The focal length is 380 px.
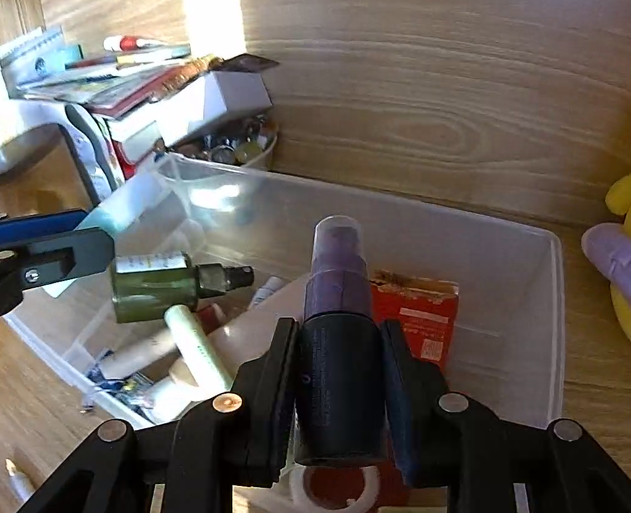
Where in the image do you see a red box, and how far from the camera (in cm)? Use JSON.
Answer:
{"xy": [419, 316], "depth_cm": 19.5}

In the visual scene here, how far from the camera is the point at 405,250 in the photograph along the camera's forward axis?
0.702ft

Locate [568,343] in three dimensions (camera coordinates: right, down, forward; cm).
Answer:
(16.0, 5.8, 19.9)

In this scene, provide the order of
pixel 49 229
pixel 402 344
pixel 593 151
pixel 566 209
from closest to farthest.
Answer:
pixel 402 344
pixel 49 229
pixel 593 151
pixel 566 209

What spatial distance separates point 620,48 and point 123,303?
0.361 metres

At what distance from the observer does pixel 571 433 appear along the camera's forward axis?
0.061m

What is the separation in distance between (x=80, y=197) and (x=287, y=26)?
0.732 ft

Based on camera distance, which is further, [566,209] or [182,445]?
[566,209]

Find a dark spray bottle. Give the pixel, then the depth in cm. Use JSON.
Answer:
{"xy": [340, 371], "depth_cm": 9.7}

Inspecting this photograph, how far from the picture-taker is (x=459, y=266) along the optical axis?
0.670 feet

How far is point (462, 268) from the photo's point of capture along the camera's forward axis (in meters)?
0.204

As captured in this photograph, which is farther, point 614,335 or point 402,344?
point 614,335

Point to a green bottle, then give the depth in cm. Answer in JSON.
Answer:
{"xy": [158, 285], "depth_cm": 20.7}

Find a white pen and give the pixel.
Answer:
(20, 482)

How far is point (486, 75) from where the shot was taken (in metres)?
0.233

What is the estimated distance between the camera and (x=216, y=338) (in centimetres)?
20.1

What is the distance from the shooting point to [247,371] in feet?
0.312

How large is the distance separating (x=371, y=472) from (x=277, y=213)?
0.531ft

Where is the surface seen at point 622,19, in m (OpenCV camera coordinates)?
(0.207, -0.158, 0.155)

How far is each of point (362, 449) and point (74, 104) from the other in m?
0.291

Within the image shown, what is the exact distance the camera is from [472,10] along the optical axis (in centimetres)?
20.5
